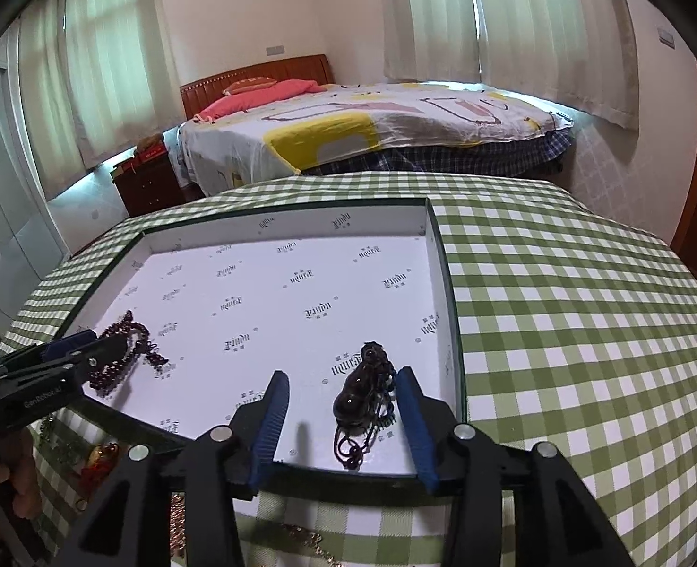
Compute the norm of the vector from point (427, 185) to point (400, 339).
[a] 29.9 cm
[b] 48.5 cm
[a]
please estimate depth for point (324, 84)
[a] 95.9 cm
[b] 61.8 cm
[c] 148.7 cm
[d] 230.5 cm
[d]
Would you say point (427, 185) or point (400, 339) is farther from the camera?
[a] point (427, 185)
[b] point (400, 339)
[a]
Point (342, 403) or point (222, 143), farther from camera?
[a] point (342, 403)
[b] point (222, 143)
[b]
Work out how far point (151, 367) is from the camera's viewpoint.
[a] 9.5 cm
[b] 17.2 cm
[b]
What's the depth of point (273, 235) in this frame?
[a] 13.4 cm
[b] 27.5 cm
[b]
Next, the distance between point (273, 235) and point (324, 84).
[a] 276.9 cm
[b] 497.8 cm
[a]
